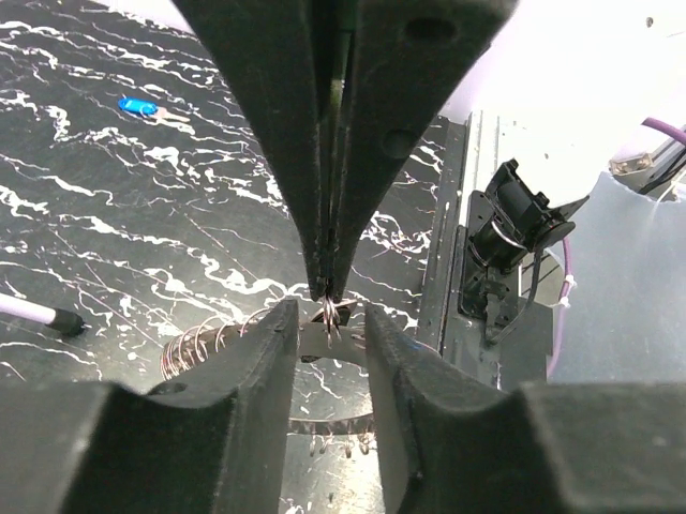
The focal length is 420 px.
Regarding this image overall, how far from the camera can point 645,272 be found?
57.2 cm

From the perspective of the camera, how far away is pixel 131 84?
57.7cm

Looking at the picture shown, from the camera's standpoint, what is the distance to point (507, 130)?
680mm

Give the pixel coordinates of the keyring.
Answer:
(313,345)

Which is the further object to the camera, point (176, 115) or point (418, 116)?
point (176, 115)

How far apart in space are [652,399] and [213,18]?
7.3cm

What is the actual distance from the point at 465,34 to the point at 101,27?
75.7cm

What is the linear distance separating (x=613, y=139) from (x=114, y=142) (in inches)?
20.95

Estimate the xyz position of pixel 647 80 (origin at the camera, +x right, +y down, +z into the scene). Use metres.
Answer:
(0.220, -0.126, 0.291)

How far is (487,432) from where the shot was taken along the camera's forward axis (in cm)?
3.9

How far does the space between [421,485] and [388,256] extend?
44.4 centimetres

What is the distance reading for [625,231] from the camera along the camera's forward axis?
0.61 m

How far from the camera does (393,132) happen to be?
8.9cm

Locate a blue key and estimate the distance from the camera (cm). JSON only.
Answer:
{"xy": [136, 105], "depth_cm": 55.5}

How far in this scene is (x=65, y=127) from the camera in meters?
0.51

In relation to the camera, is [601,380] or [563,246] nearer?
[601,380]

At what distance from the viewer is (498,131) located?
67.5cm

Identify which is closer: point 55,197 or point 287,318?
point 287,318

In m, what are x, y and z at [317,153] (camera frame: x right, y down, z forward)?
(-0.004, -0.025, 0.098)
